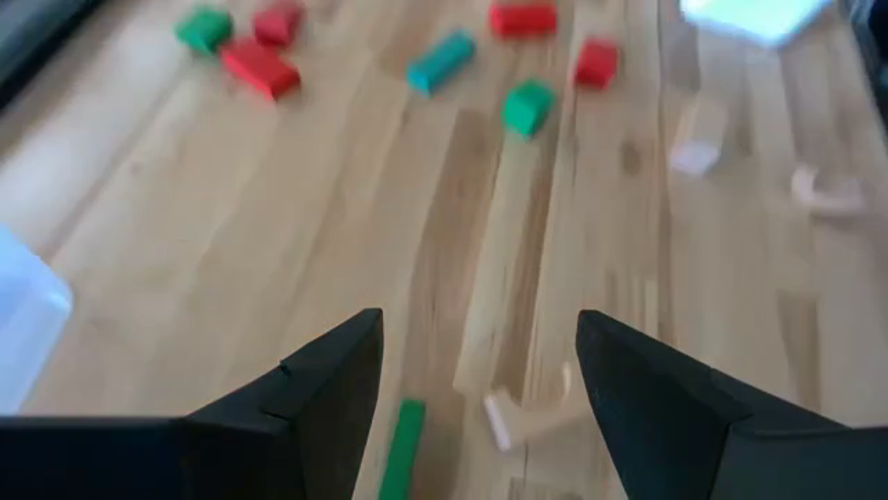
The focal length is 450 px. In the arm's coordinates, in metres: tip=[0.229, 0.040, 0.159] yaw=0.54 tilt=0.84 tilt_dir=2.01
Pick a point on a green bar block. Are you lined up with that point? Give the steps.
Green bar block: pixel (411, 417)
Where the gripper would land if it went straight down: (432, 427)
Error right in the picture ≈ -0.012 m
Error up in the picture ≈ 0.005 m
Picture right, in the arm's axes = (cos(yaw), sin(yaw)) = (cos(0.54), sin(0.54)) = (0.858, 0.514)
Picture up, in the arm's axes = (-sin(yaw), cos(yaw)) = (-0.514, 0.858)
Move = error right · picture right + error up · picture up = -0.012 · (0.858, 0.514) + 0.005 · (-0.514, 0.858) = (-0.013, -0.002) m
Goal = tip + move = (0.229, 0.040) + (-0.013, -0.002) = (0.216, 0.038) m
Length of the move = √((-0.013)² + (-0.002)²) = 0.013 m
Lined up (within 0.02 m)? 0.013 < 0.02, so yes
